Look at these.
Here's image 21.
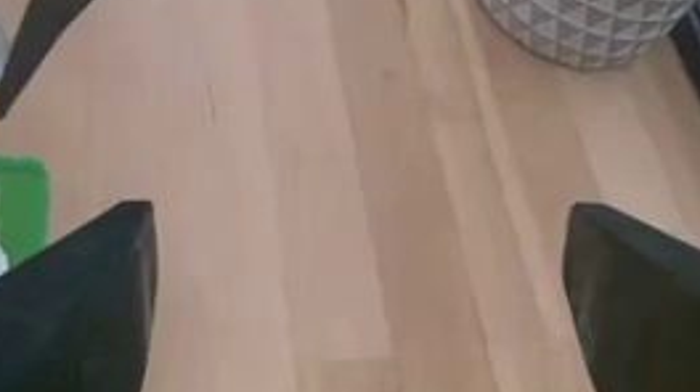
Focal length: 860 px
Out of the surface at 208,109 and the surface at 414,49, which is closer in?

The surface at 208,109.

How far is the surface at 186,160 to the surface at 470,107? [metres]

Best guess: 0.172 m.

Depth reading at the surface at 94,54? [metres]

The camera is 0.440 m from the surface at 94,54.

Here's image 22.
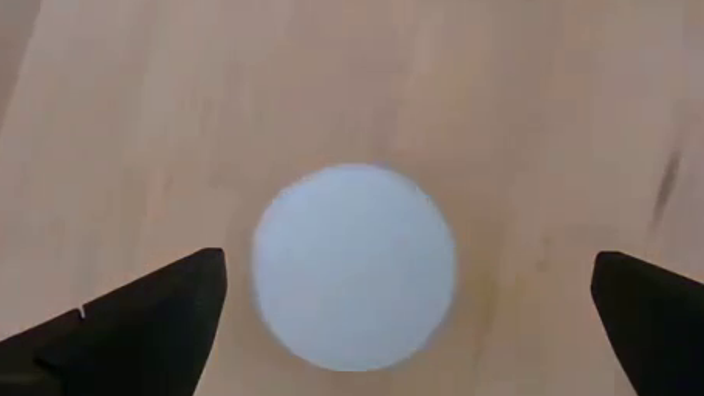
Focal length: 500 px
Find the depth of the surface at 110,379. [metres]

The camera is 0.072 m from the surface at 110,379.

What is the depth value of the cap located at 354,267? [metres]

It's roughly 0.109 m from the lens.

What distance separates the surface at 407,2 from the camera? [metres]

It's about 0.184 m away.

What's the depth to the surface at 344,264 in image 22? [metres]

Roughly 0.109 m from the viewpoint.

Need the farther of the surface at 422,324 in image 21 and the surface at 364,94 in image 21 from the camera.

It's the surface at 364,94 in image 21.

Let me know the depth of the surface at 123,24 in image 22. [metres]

It's roughly 0.184 m from the lens.

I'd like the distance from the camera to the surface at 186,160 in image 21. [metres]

It's roughly 0.426 m from the lens.

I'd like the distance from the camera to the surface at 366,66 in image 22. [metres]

I'd estimate 0.182 m.

